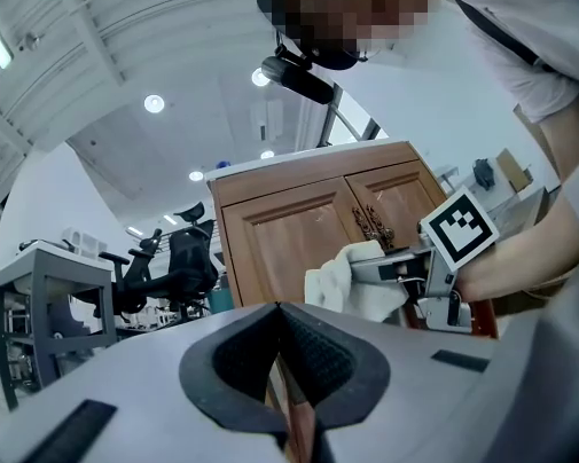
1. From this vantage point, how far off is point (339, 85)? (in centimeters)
Maybe 337.9 cm.
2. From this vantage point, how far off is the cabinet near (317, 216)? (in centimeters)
Maybe 34.9 cm.
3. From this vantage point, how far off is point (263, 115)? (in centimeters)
Maybe 506.1 cm.
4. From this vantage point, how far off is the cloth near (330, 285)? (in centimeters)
Maybe 24.9 cm.
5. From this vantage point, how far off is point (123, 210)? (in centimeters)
Maybe 614.7 cm.
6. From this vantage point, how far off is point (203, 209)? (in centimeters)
Maybe 168.5 cm.
